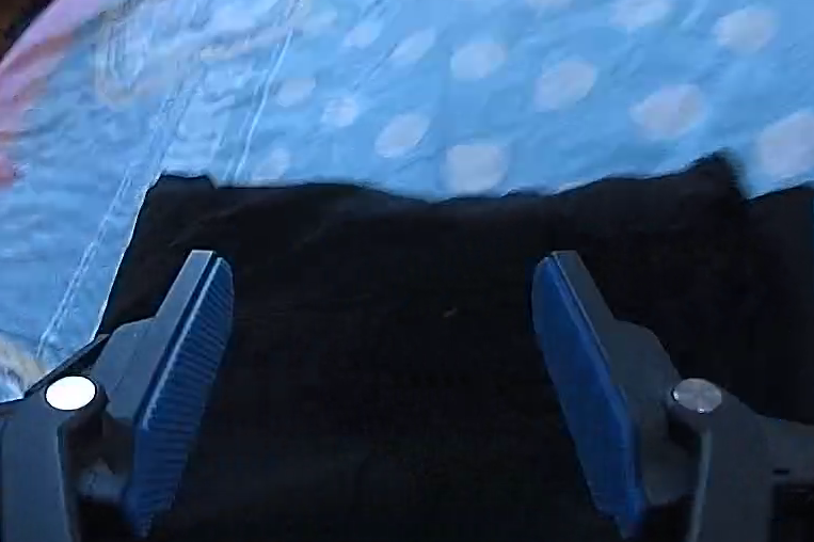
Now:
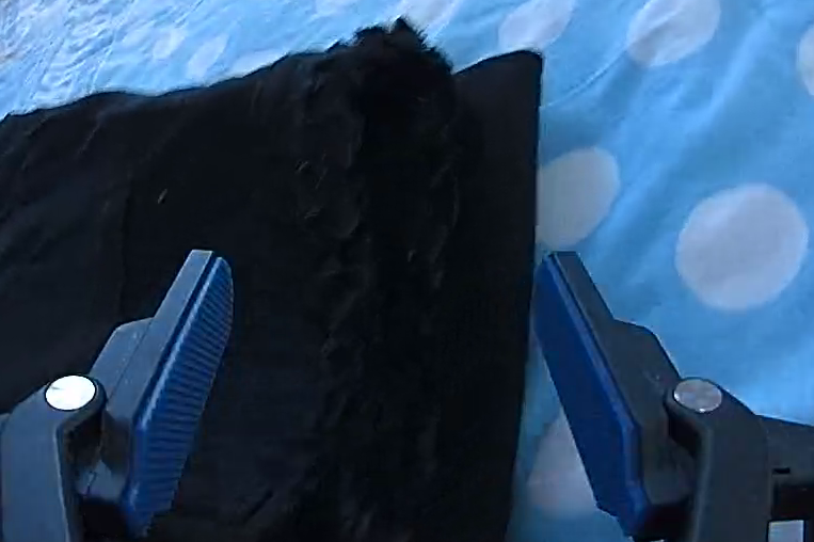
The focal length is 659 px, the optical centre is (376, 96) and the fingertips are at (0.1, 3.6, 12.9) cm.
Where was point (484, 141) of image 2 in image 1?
[779, 273]
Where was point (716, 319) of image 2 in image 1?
out of view
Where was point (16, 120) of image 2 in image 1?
[182, 187]
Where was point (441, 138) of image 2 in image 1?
[745, 270]
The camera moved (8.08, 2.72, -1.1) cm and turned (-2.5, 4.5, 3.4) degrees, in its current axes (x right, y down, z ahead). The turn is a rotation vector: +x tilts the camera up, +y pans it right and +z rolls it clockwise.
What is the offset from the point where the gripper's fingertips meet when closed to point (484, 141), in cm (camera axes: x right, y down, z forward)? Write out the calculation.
In image 1: (779, 273)
Lens distortion: too large to triangulate
Depth by eye ≈ 19.1 cm
Right of the camera = (x − centre x) × depth / focal length = (484 − 376) × 19.1 / 659 = 3.1 cm
Down from the camera = (y − centre y) × depth / focal length = (141 − 96) × 19.1 / 659 = 1.3 cm
From the fingertips = (right, down, depth) − fingertips = (3.1, 1.3, 19.1) − (0.1, 3.6, 12.9) = (3.0, -2.3, 6.2) cm
Would the fingertips close on that exact spot? no
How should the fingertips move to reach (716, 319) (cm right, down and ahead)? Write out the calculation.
In image 1: out of view, so can't triangulate
Depth by eye ≈ 12.4 cm
Right of the camera ≈ 7.4 cm
Down from the camera ≈ 4.9 cm
From the fingertips = (right, down, depth) − fingertips = (7.4, 4.9, 12.4) − (0.1, 3.6, 12.9) = (7.3, 1.3, -0.5) cm
Would the fingertips close on that exact spot? no
